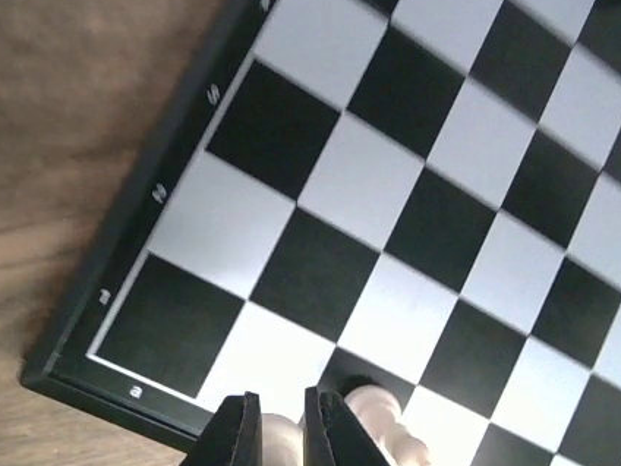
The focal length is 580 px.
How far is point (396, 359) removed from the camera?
183mm

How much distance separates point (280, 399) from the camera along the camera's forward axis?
0.171 metres

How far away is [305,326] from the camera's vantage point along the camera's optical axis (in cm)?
17.2

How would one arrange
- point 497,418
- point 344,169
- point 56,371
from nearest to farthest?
point 56,371 < point 344,169 < point 497,418

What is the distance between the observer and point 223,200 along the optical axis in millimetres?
162

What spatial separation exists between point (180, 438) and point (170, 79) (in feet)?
0.345

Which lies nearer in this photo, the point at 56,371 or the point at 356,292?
the point at 56,371

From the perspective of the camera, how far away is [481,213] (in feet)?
0.627

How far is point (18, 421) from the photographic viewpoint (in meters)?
0.162

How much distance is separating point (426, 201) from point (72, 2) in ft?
0.401

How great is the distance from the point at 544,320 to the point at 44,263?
0.536 feet

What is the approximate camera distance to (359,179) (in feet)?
0.577

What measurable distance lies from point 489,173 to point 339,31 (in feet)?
0.223

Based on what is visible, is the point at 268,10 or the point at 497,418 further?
the point at 497,418

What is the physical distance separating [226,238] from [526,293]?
10.5 centimetres

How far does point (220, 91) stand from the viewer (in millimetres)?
161

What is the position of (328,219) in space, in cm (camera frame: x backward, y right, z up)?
(-17.3, 0.5, 0.4)

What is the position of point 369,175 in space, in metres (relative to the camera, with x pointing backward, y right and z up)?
(-0.177, 0.018, 0.018)

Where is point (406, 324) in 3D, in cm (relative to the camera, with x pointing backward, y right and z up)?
(-18.4, 3.0, -2.9)

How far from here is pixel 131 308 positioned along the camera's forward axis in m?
0.155

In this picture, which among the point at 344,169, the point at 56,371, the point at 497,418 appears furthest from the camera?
the point at 497,418

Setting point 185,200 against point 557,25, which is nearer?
point 185,200
